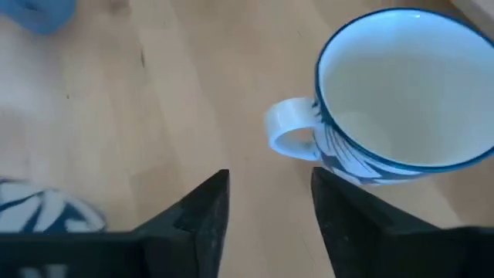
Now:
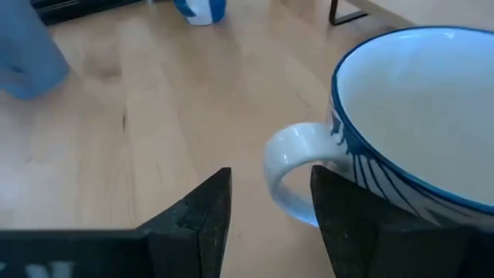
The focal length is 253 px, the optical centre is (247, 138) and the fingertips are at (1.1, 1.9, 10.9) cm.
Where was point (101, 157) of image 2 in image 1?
[129, 94]
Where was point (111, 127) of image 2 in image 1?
[131, 64]
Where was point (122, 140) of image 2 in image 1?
[144, 77]
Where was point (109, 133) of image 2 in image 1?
[131, 71]
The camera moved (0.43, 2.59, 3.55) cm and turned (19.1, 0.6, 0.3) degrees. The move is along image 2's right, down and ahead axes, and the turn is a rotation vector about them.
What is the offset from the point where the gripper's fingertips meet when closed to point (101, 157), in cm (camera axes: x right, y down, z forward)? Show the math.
Same point in image 1: (129, 94)
Lens distortion: small
Without the rotation = (129, 94) rotated by (-19.1, -0.6, -0.3) degrees = (126, 180)
Disparity in x = 126 - 101 = 25 px
Pixels from centre = 126 - 247 = -121 px
Depth = (focal length × move right - pixels from centre × move ahead) / disparity = (253 × 0.43 - (-121) × 3.55) / 25 = (108.79 - (-429.55)) / 25 = 538.34 / 25 = 21.5 cm
Right of the camera = (x - centre x) × depth / focal length = (101 - 247) × 21.5 / 253 = -12.4 cm
Down from the camera = (y - centre y) × depth / focal length = (157 - 138) × 21.5 / 253 = 1.6 cm
Offset = (right, down, depth) - fingertips = (-12.4, 1.6, 21.5) - (1.1, 1.9, 10.9) = (-13.5, -0.3, 10.6) cm
Would the fingertips close on that exact spot? no
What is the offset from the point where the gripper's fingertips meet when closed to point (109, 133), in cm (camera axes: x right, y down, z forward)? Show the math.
Same point in image 1: (131, 71)
Lens distortion: small
Without the rotation = (131, 71) rotated by (-19.1, -0.6, -0.3) degrees = (131, 157)
Disparity in y = 157 - 133 = 24 px
Pixels from centre = 157 - 138 = 19 px
Depth = (focal length × move down - pixels from centre × move ahead) / disparity = (253 × 2.59 - 19 × 3.55) / 24 = (655.27 - 67.45) / 24 = 587.82 / 24 = 24.5 cm
Right of the camera = (x - centre x) × depth / focal length = (109 - 247) × 24.5 / 253 = -13.4 cm
Down from the camera = (y - centre y) × depth / focal length = (133 - 138) × 24.5 / 253 = -0.5 cm
Offset = (right, down, depth) - fingertips = (-13.4, -0.5, 24.5) - (1.1, 1.9, 10.9) = (-14.5, -2.4, 13.6) cm
Would the fingertips close on that exact spot? no
